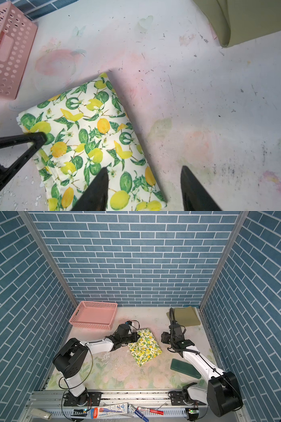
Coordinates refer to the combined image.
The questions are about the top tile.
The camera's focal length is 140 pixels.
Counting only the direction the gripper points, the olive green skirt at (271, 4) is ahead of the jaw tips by 5.7 in.
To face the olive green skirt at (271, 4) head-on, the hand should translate 6.7 in to the right and 4.2 in up.
